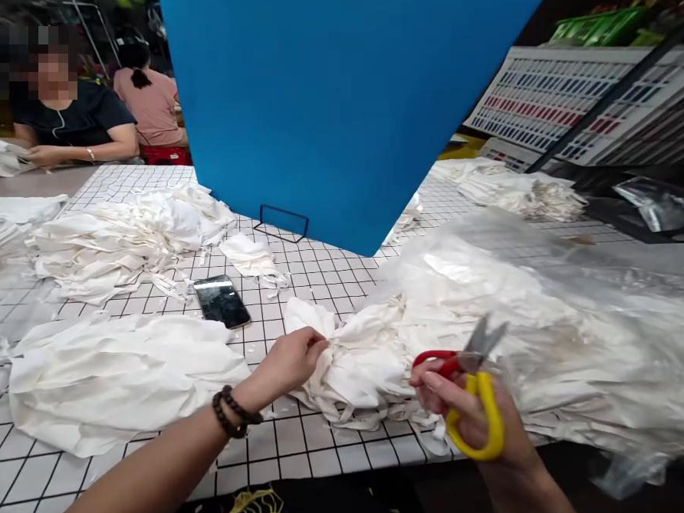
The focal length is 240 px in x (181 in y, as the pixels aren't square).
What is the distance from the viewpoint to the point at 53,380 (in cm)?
25.8

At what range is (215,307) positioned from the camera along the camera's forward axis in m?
0.434

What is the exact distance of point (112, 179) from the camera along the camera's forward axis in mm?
712

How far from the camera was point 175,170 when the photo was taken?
855 mm

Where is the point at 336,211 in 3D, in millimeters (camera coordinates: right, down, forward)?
(-17, -142, 582)

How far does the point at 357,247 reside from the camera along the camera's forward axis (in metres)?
0.650

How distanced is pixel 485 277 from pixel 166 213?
2.294ft

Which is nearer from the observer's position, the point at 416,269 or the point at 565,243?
the point at 416,269

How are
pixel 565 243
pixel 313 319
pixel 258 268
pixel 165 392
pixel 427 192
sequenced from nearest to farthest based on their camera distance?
pixel 165 392
pixel 313 319
pixel 258 268
pixel 565 243
pixel 427 192

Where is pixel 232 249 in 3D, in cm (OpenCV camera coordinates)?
(-27.8, -2.2, 56.6)

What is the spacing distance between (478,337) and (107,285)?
613 mm

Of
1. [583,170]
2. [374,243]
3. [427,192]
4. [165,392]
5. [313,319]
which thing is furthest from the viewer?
[583,170]

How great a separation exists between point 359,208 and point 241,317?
1.294 feet

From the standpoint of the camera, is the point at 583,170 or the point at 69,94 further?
the point at 583,170

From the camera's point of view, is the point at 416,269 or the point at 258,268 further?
the point at 258,268

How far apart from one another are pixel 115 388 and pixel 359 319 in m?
0.393

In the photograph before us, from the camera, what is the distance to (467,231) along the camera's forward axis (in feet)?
2.671

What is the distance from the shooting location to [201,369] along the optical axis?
1.097ft

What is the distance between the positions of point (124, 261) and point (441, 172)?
130.3 cm

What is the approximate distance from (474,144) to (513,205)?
1.055 m

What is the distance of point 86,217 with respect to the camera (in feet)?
1.401

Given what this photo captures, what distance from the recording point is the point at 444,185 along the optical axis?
1.165m

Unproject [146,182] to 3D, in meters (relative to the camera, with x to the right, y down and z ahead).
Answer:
(-0.712, -0.364, 0.746)
